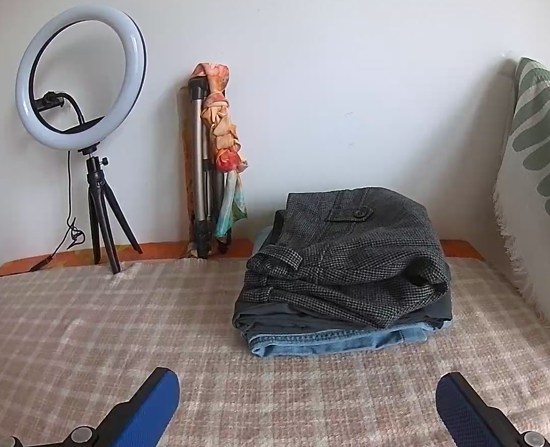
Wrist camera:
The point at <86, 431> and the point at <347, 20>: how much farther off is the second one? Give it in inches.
15.0 inches
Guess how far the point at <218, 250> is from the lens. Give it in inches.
21.8 inches
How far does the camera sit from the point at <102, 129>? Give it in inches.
17.2 inches
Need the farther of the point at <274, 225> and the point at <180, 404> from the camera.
the point at <274, 225>
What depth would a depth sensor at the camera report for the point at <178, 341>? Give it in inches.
13.6 inches
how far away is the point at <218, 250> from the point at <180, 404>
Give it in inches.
12.6 inches
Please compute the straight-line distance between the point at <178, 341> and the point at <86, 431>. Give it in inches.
12.1 inches
